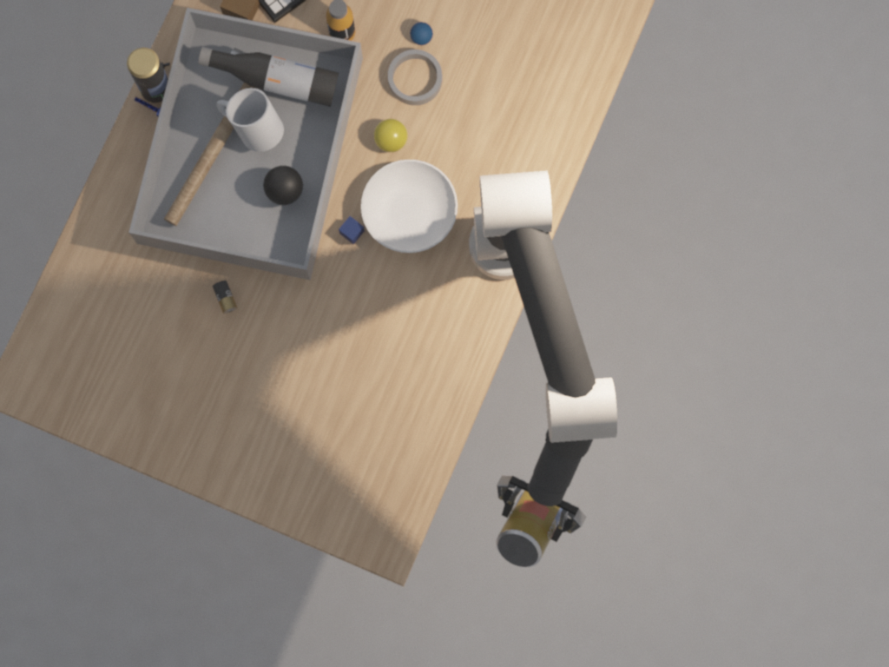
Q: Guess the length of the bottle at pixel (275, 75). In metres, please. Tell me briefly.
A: 0.23 m, roughly.
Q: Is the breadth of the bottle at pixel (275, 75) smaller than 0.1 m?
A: yes
